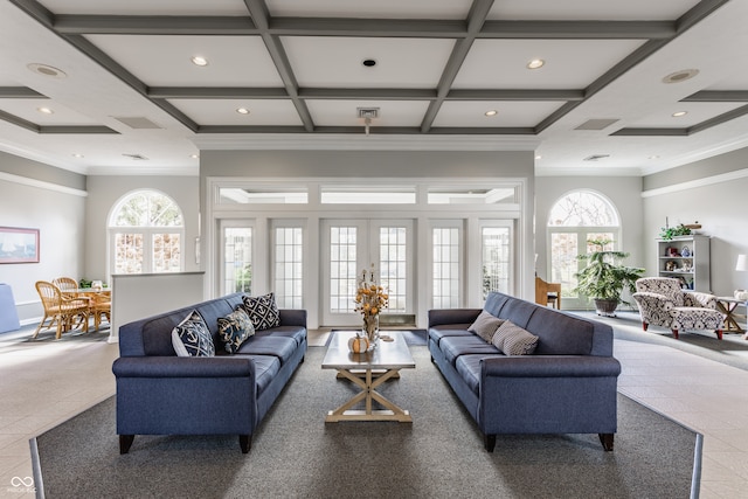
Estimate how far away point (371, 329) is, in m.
3.260
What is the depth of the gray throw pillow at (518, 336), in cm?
302.7
